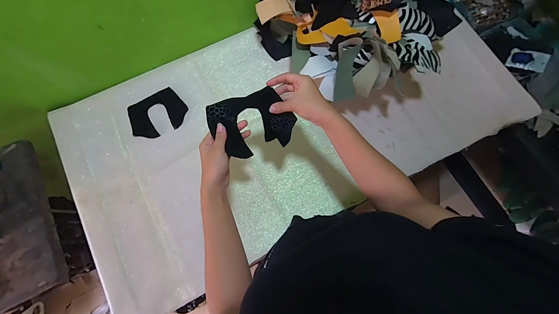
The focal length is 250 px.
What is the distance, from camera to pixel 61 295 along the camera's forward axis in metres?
1.251

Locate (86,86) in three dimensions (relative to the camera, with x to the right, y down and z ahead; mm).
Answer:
(-522, -191, 667)

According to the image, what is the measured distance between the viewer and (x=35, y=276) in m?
0.572

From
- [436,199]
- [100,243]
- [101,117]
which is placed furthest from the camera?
[436,199]

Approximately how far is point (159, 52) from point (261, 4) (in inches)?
12.12

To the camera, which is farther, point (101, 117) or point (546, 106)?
point (546, 106)

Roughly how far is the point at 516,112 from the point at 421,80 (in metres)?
0.262

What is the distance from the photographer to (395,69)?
509mm

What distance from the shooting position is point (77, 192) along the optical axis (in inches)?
24.34

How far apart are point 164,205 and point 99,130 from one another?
0.283 m

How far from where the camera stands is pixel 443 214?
1.047 ft

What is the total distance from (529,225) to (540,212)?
7.2cm

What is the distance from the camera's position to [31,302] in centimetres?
114.8

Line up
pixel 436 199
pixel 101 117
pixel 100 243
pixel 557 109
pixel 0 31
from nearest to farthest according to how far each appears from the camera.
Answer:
pixel 0 31 < pixel 100 243 < pixel 101 117 < pixel 557 109 < pixel 436 199

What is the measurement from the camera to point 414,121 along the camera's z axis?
26.69 inches

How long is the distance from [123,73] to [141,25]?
0.168 meters

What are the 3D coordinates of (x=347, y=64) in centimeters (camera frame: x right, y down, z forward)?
(14.9, -20.3, 53.8)

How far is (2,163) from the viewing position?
0.638 meters

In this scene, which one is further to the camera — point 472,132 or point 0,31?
point 472,132

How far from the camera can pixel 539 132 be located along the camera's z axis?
78.6 cm

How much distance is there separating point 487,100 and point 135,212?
98.9 centimetres

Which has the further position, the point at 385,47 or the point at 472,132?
the point at 472,132

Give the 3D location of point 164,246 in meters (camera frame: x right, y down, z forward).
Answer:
(-0.277, 0.216, 0.594)
